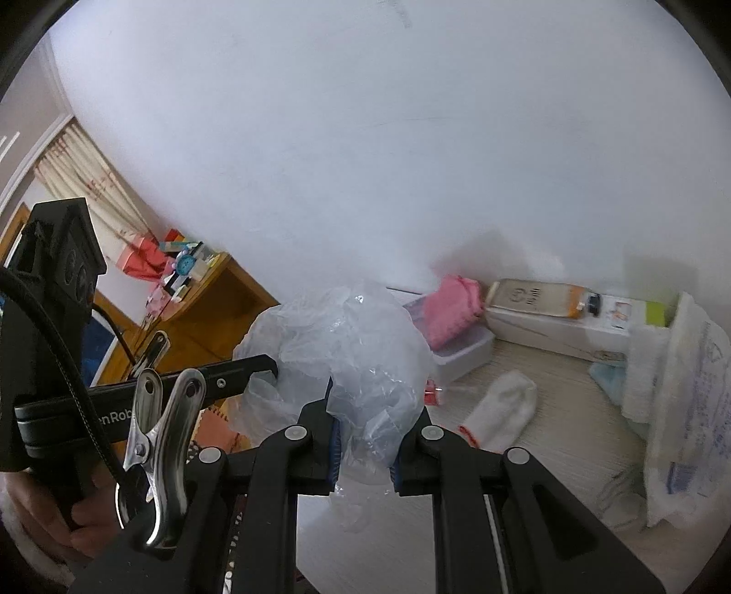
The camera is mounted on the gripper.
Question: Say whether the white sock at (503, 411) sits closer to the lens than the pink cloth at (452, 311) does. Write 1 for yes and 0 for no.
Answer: 1

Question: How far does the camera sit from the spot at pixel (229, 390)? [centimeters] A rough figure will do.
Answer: 14 cm.

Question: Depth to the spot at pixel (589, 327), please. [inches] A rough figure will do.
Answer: 7 in.

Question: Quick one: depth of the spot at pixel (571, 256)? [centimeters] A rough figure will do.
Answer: 18 cm.

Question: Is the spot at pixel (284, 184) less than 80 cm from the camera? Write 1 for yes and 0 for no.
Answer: 1

